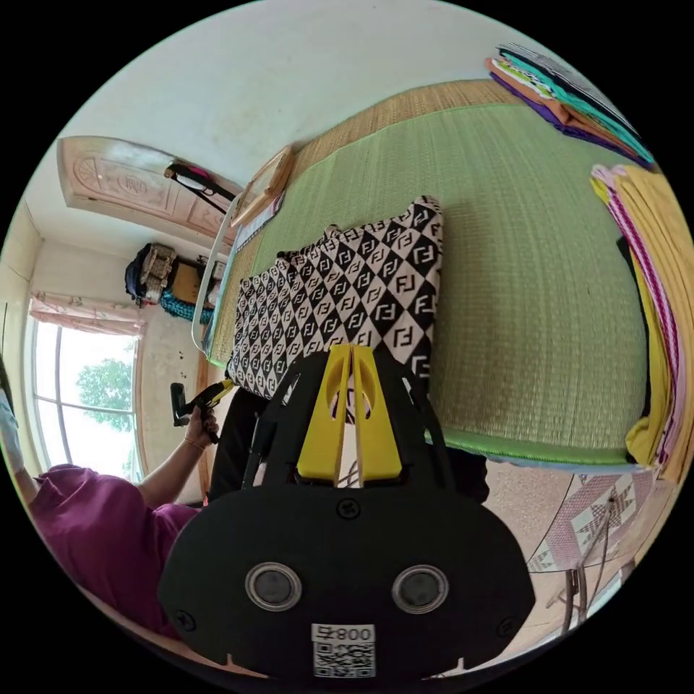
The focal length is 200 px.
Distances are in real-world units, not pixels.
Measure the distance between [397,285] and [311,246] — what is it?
30.0 centimetres

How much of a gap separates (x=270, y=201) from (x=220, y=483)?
1018 millimetres

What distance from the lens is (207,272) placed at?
884 millimetres

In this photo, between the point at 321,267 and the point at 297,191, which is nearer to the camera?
the point at 321,267

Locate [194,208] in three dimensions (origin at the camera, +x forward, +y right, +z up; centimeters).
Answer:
(116.0, -134.8, 124.5)

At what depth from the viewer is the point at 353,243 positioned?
0.36 metres

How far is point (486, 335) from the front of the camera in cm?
22.4

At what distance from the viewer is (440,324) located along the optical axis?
0.26m

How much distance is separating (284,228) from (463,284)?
61.6 cm

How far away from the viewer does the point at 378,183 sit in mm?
376

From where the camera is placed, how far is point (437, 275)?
9.44 inches

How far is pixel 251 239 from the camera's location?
778mm

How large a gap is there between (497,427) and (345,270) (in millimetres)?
347

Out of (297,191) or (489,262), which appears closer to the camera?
(489,262)

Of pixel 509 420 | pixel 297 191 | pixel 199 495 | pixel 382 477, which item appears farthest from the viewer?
pixel 199 495

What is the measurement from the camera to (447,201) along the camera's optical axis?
0.27m

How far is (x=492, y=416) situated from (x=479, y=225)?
0.27 m

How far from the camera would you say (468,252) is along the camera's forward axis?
0.813 ft

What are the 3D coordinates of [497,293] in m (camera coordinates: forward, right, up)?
(0.219, 0.189, 0.078)

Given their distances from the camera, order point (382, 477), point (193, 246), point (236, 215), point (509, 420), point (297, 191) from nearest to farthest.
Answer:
point (382, 477), point (509, 420), point (297, 191), point (236, 215), point (193, 246)

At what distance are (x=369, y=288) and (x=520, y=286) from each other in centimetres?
21.7

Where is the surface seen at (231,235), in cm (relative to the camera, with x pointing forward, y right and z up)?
(161.5, -118.5, 117.3)
